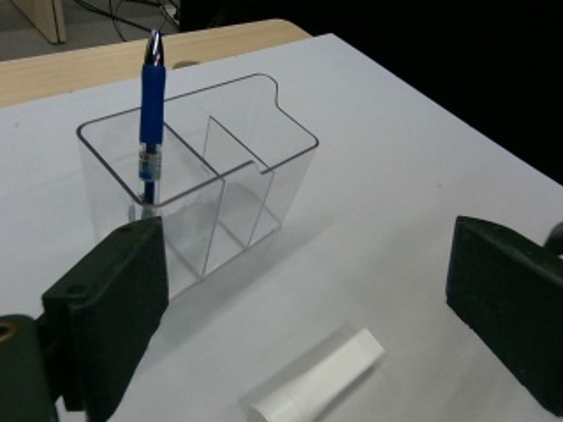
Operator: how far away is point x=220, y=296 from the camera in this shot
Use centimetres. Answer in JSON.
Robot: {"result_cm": 25.1}
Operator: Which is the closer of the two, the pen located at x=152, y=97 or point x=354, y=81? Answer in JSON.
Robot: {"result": "pen located at x=152, y=97"}
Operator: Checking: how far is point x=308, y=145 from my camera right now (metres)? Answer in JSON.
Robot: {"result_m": 0.248}
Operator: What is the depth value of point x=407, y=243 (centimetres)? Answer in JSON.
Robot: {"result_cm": 32.9}
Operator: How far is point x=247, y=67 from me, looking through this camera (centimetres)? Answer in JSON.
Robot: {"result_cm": 45.3}
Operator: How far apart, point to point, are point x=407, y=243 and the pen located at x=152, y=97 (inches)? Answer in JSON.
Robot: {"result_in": 9.4}
